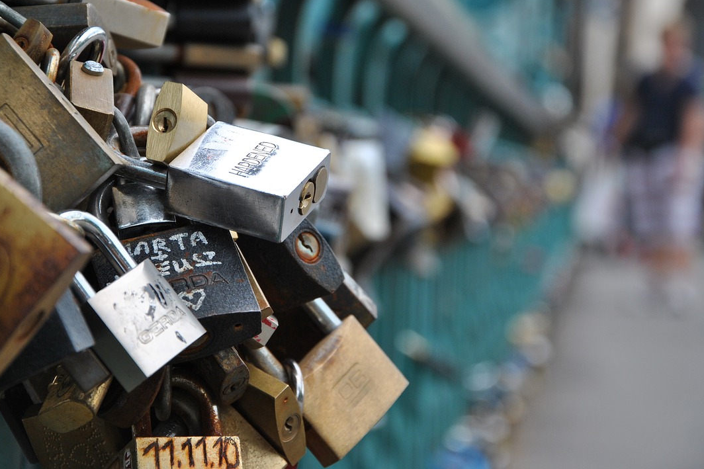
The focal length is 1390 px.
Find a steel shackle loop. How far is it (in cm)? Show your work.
Location: (101, 239)
Endpoints: (68, 210), (133, 268)
Size in the image = sqrt((133 - 68)^2 + (268 - 210)^2) = 87 px
Real size: about 2.4 cm
Distance from the camera = focal length * real size / size in the image = 1390 * 2.4 / 87 = 38.3 cm
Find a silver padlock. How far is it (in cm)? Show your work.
Location: (240, 181)
Endpoints: (116, 172), (327, 184)
Size in the image = sqrt((327 - 116)^2 + (184 - 172)^2) = 211 px
Real size: about 6.0 cm
Distance from the camera = focal length * real size / size in the image = 1390 * 6.0 / 211 = 39.5 cm
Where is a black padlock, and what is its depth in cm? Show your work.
Location: (200, 281)
Endpoints: (143, 235), (258, 332)
Size in the image = sqrt((258 - 143)^2 + (332 - 235)^2) = 150 px
Real size: about 4.3 cm
Distance from the camera = focal length * real size / size in the image = 1390 * 4.3 / 150 = 39.8 cm
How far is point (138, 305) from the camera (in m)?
0.370
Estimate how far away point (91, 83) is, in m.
0.401
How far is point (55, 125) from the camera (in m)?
0.378
